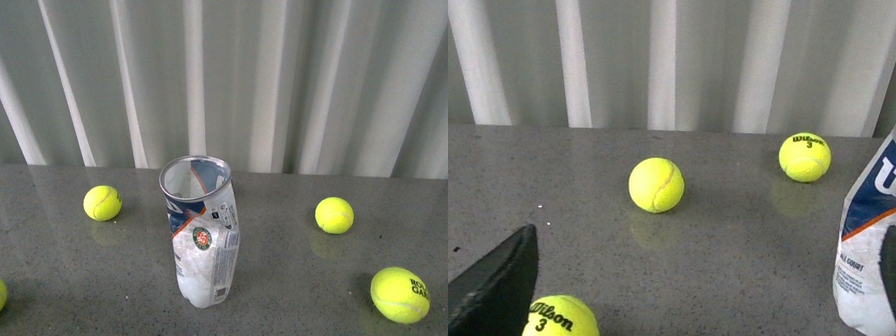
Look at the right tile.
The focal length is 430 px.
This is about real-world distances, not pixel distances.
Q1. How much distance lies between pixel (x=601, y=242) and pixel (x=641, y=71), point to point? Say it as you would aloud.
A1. thirty centimetres

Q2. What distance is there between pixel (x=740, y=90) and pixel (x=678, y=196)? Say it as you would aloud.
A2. twenty-five centimetres

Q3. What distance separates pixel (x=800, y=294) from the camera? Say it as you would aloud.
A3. forty-four centimetres

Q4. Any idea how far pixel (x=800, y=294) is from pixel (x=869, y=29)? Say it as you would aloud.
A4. forty-two centimetres

